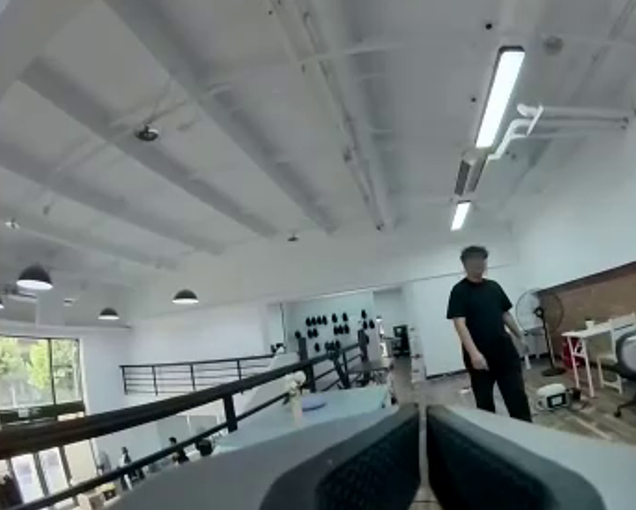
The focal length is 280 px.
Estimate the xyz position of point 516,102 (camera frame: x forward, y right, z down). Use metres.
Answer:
(2.239, 1.952, -1.685)

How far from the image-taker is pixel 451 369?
16.474ft

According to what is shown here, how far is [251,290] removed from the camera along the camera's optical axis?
6.589m

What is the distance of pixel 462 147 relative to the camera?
11.061 ft

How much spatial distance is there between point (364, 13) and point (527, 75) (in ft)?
5.291

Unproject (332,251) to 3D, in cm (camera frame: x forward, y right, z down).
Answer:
(618.3, 31.0, -8.1)

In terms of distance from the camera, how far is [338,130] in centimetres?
328.1

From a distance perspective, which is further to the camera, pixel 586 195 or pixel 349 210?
pixel 349 210

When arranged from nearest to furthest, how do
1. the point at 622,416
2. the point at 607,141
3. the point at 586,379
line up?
the point at 622,416, the point at 607,141, the point at 586,379

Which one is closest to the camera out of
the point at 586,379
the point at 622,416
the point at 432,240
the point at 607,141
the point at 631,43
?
the point at 631,43

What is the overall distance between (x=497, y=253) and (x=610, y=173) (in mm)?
3230

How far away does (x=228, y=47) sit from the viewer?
234.5 cm

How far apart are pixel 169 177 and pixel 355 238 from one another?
11.959 ft

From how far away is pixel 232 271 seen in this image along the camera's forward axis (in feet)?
22.317

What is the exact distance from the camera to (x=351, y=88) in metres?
2.497

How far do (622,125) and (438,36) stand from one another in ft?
7.059

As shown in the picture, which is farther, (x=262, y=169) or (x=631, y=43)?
(x=262, y=169)

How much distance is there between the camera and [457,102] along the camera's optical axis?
2637mm

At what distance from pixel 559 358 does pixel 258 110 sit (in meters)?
6.196

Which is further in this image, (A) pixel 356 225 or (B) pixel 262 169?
(A) pixel 356 225

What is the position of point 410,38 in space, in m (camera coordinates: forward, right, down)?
(2.052, 0.669, -1.945)

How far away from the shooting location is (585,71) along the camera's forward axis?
158.2 cm

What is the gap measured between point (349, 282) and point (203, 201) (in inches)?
124.68
